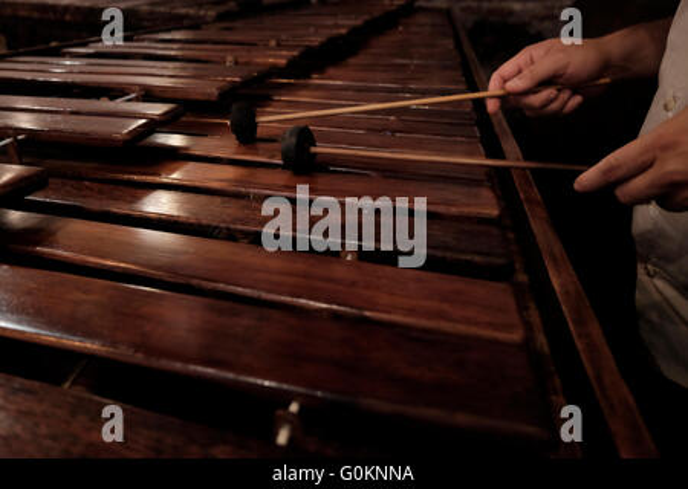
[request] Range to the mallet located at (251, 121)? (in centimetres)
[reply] 48.5 centimetres
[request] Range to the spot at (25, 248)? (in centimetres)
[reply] 33.9 centimetres
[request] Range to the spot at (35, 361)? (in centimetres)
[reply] 33.7 centimetres
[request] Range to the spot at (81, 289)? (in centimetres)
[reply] 30.0 centimetres
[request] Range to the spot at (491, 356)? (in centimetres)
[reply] 26.9 centimetres
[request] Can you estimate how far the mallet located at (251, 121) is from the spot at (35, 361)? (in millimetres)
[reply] 270 millimetres
